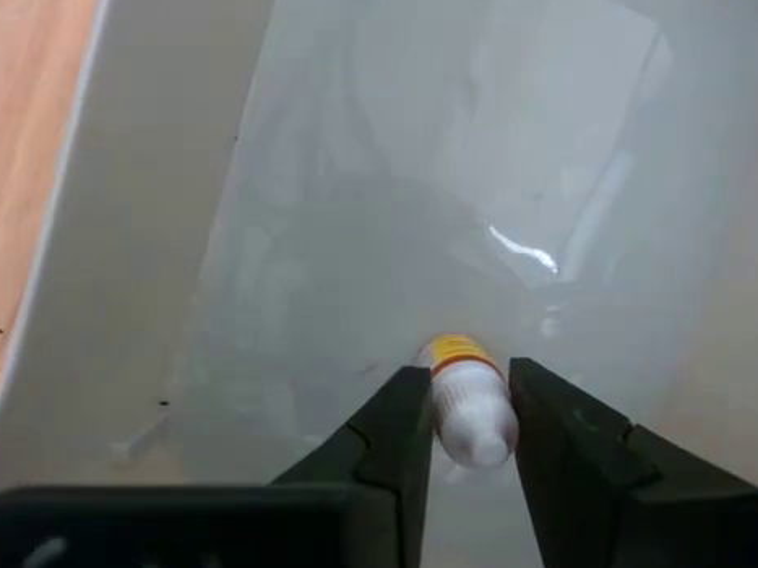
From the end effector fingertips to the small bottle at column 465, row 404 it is 15 millimetres.
